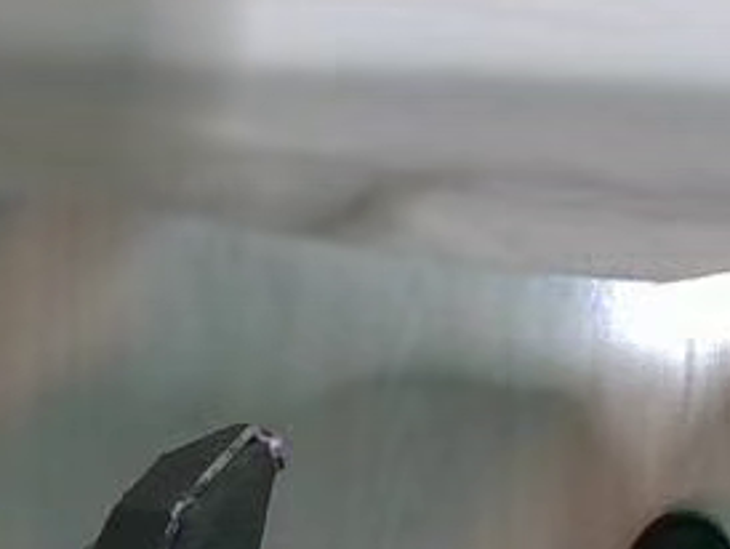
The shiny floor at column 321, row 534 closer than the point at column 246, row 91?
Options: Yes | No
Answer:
No
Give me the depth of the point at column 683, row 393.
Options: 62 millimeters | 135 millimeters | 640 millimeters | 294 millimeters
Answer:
640 millimeters
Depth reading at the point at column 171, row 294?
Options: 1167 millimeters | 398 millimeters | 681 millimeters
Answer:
681 millimeters
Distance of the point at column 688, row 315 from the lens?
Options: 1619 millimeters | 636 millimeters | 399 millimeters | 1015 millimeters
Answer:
636 millimeters
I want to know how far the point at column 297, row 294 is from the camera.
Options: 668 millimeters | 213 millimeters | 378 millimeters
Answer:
668 millimeters
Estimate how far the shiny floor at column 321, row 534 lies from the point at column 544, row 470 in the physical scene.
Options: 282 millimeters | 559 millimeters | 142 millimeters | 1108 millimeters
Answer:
142 millimeters
